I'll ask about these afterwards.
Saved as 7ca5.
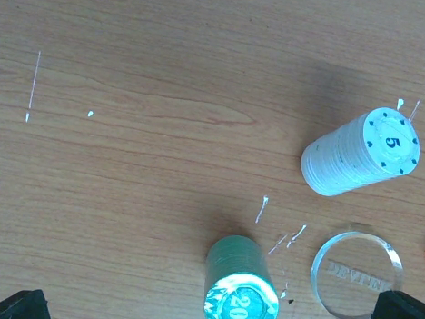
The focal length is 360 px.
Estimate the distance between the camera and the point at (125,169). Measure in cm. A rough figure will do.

23 centimetres

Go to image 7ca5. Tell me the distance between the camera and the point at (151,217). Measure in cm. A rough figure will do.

23 centimetres

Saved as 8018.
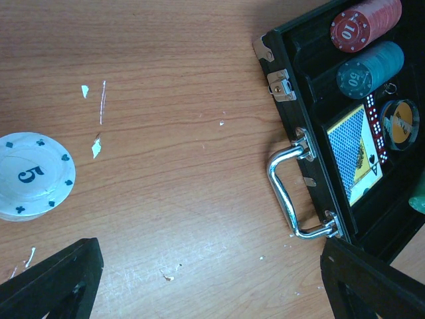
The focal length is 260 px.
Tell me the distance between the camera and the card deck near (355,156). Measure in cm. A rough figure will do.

27 centimetres

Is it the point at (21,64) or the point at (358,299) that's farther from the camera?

the point at (21,64)

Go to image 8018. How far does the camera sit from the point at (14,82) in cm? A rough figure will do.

15 centimetres

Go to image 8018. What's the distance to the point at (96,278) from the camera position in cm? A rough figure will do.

9 centimetres

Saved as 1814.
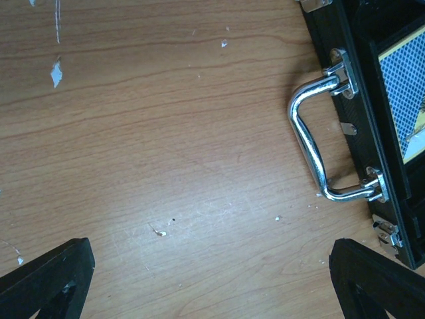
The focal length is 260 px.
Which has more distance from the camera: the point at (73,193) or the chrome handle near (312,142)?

the chrome handle near (312,142)

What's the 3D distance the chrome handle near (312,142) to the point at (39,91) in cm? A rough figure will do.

18 centimetres

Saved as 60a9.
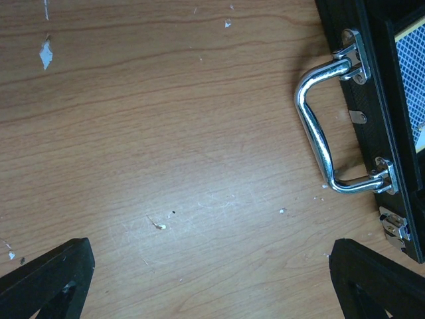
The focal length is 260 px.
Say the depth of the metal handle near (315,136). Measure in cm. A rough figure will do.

19 centimetres

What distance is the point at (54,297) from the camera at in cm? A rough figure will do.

8 centimetres

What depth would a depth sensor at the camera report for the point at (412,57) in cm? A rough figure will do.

17 centimetres

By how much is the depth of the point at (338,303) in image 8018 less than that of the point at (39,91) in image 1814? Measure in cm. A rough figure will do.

6 centimetres

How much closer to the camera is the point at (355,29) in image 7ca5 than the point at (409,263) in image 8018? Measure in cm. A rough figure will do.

14 centimetres

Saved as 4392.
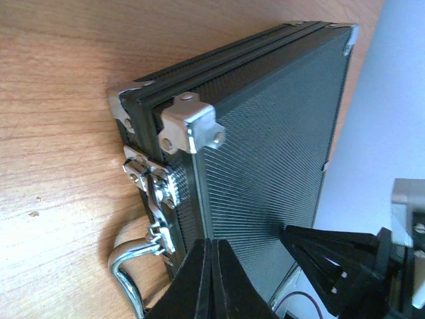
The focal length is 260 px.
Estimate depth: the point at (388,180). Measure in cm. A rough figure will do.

59 centimetres

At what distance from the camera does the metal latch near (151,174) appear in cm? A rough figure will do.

14 centimetres

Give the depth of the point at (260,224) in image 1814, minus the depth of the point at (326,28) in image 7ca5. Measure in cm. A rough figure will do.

-4 centimetres

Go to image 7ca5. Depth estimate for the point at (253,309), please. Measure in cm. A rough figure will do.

17 centimetres

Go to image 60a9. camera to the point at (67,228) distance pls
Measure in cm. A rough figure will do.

16 centimetres

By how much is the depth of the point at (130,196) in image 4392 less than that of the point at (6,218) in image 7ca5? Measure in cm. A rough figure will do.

4 centimetres

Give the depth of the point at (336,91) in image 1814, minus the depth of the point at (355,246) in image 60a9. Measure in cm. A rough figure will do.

9 centimetres

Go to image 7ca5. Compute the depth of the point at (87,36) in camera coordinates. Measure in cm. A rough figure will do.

23 centimetres

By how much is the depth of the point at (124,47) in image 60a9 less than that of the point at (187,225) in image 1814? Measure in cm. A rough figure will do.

5 centimetres

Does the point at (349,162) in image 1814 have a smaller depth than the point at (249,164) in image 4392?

no

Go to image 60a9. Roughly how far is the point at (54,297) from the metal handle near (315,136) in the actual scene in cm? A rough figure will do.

17 centimetres

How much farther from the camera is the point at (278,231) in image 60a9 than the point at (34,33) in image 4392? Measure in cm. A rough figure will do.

11 centimetres

